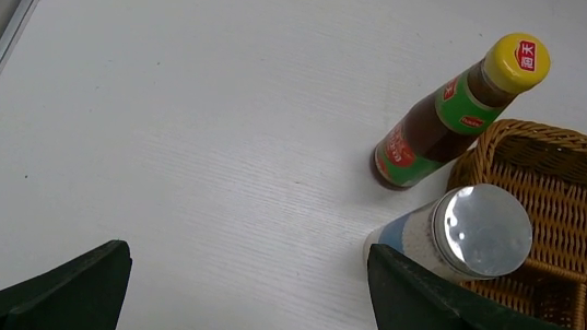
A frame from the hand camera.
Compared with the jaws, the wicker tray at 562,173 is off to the right.
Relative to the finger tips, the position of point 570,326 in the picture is lower.
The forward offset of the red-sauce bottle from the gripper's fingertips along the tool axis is 14.8 cm.
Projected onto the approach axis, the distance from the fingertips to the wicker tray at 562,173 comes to 20.6 cm.
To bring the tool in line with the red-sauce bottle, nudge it right.
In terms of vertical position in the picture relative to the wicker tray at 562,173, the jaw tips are further down.
